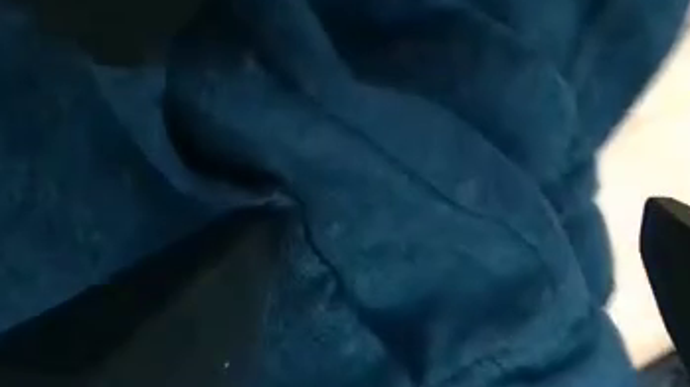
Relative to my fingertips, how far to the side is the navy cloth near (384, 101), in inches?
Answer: Left: 0.4 in.
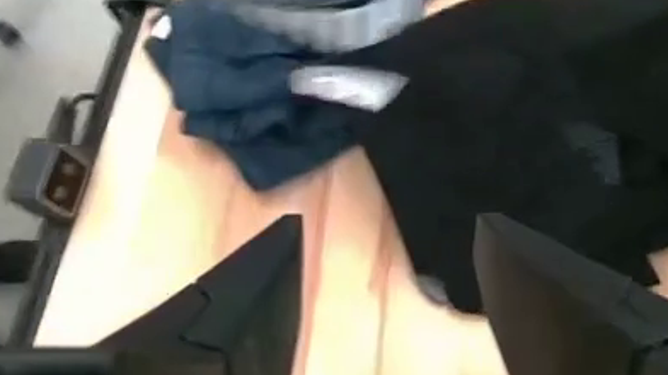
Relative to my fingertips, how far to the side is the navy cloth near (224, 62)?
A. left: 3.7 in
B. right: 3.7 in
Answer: A. left: 3.7 in
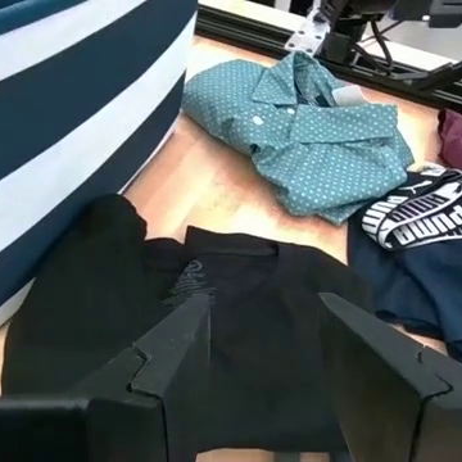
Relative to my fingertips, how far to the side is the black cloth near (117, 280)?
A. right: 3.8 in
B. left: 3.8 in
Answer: B. left: 3.8 in
